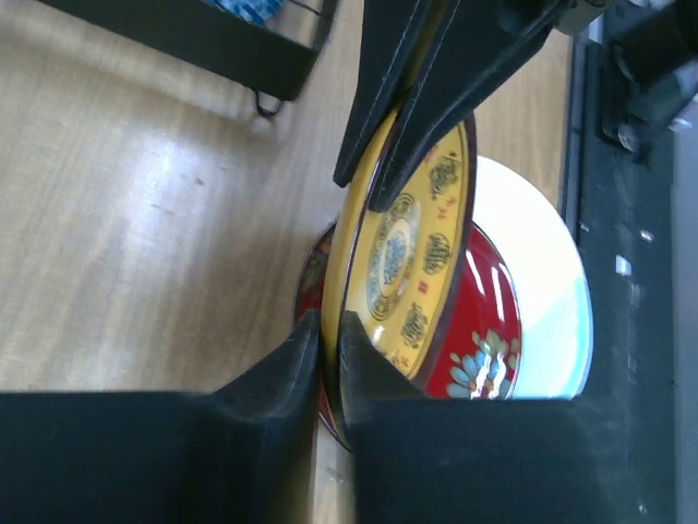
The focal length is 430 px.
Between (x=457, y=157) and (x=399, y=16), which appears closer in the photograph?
(x=399, y=16)

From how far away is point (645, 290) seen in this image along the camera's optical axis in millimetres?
396

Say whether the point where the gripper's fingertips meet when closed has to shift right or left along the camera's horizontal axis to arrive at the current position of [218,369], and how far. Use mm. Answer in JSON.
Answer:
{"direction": "left", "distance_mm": 68}

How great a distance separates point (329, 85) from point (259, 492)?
0.286 meters

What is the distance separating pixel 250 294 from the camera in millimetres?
253

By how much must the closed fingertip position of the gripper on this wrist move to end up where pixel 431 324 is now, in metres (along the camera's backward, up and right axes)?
(-0.074, -0.011, 0.048)

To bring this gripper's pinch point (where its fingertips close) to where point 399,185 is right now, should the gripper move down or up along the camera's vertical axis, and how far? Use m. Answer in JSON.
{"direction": "up", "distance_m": 0.045}

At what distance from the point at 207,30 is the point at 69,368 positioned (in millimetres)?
181

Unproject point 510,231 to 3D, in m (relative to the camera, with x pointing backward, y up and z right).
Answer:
(-0.320, 0.026, 0.120)

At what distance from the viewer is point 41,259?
21.5 cm

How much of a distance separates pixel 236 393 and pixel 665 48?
495 millimetres

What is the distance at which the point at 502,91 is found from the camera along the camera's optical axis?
14.47 inches

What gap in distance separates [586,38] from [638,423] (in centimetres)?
37.2

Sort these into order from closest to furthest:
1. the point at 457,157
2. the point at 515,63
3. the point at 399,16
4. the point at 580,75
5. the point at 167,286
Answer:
the point at 399,16 < the point at 515,63 < the point at 457,157 < the point at 167,286 < the point at 580,75

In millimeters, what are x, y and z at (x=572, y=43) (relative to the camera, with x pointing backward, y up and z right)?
(-418, 222, 218)

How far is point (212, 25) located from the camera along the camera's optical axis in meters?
0.205

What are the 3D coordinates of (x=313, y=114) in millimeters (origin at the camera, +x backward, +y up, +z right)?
(-290, 104, -26)

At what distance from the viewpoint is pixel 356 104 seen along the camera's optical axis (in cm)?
12.0

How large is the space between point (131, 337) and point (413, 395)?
7.66 inches

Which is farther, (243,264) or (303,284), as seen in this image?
(243,264)

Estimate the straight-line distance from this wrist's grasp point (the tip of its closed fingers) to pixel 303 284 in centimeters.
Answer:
7.8

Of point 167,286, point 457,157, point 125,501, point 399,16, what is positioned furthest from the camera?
point 167,286

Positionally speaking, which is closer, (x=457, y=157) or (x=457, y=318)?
(x=457, y=157)

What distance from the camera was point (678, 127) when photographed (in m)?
0.463

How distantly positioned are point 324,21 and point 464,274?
0.600 ft

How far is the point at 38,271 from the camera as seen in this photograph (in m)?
0.213

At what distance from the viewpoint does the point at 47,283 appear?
0.214 meters
